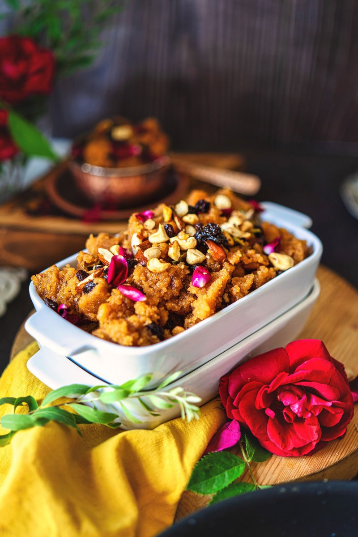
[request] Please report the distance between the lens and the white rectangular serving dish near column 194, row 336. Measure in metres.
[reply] 0.410 metres
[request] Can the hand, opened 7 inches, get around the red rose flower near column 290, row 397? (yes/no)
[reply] yes
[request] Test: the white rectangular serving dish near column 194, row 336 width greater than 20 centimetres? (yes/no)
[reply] no
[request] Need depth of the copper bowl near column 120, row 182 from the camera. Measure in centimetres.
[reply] 63.1 centimetres
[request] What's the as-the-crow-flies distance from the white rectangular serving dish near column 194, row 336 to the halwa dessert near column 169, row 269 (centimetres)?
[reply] 4.7 centimetres
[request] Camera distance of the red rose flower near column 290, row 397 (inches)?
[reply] 16.7 inches
